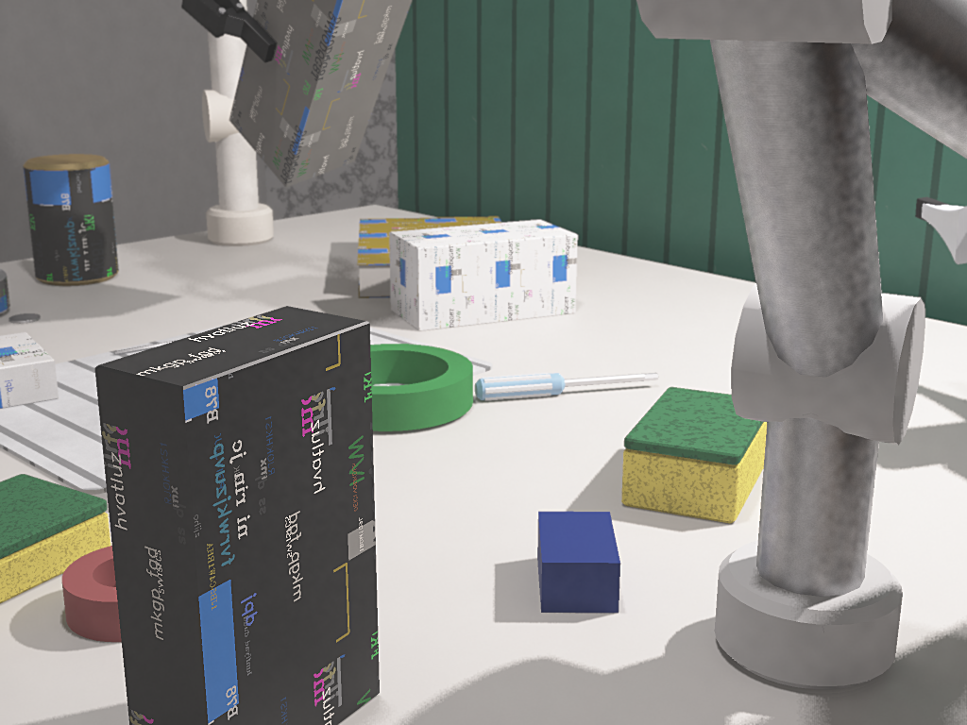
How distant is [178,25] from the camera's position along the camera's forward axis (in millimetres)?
4160

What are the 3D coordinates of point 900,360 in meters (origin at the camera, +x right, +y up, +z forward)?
(0.150, 0.001, 0.441)

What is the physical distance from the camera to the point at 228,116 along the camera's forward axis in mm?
1237

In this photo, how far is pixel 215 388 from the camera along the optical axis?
1.232ft

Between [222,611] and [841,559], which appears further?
[841,559]

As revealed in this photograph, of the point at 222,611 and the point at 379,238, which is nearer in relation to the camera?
the point at 222,611

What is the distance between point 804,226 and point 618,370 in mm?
487

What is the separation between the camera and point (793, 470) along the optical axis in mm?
475

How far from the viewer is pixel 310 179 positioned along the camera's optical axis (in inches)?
181.12

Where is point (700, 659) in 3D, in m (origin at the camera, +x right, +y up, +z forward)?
(0.089, -0.122, 0.506)

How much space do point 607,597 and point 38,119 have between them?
3.540 metres

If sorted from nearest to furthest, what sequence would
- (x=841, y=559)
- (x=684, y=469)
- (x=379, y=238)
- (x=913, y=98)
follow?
(x=913, y=98) < (x=841, y=559) < (x=684, y=469) < (x=379, y=238)

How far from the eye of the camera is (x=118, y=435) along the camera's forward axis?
1.268 ft

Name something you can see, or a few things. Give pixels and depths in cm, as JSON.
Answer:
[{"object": "coin", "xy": [25, 318], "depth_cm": 99.7}, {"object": "box", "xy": [245, 522], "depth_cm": 39.7}]

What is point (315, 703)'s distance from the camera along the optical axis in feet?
1.463

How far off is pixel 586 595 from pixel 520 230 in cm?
52.2

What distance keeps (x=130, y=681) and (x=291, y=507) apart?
0.081 m

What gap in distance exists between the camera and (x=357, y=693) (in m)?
0.467
